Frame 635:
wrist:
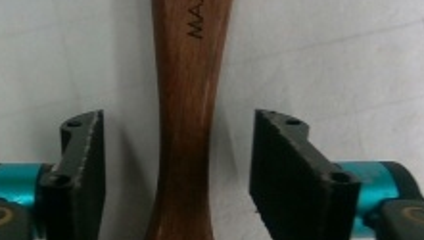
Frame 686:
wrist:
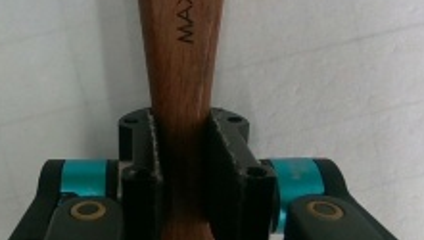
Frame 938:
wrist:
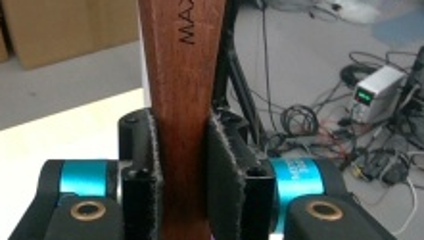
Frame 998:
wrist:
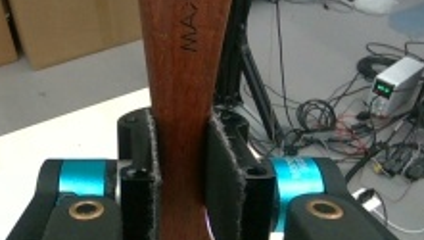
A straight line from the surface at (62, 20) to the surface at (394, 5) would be 172.0 cm long.
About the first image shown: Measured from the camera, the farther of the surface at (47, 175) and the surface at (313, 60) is the surface at (313, 60).
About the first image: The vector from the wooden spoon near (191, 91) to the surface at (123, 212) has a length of 3.9 cm.
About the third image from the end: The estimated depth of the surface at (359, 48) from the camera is 11.5 cm.
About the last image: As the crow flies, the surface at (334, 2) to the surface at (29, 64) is 164.7 cm.
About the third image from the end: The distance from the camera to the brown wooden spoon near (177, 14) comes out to 8.0 cm.
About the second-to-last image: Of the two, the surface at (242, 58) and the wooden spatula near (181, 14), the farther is the surface at (242, 58).
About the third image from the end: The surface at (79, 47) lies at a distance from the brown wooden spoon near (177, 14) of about 3.3 cm.
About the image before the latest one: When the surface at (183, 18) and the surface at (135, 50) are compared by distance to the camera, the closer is the surface at (183, 18).
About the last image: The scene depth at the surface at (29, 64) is 187.2 cm.
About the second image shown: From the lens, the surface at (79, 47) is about 10.1 cm away.
